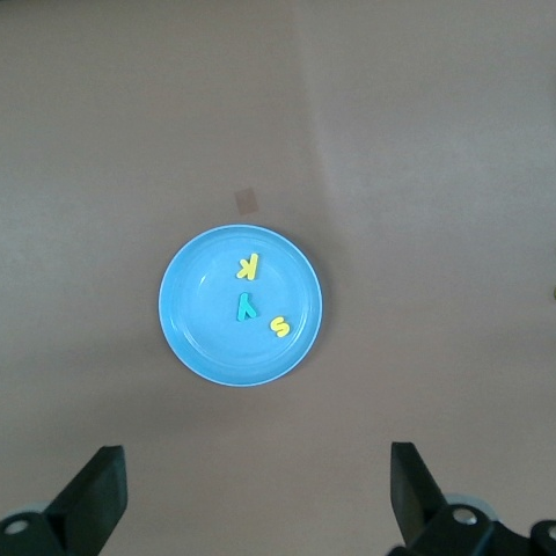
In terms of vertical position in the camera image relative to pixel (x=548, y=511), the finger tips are further up.
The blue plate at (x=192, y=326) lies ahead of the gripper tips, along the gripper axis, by 40 centimetres.
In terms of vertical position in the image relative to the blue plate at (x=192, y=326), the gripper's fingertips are further down.
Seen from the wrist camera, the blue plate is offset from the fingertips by 11 centimetres left.
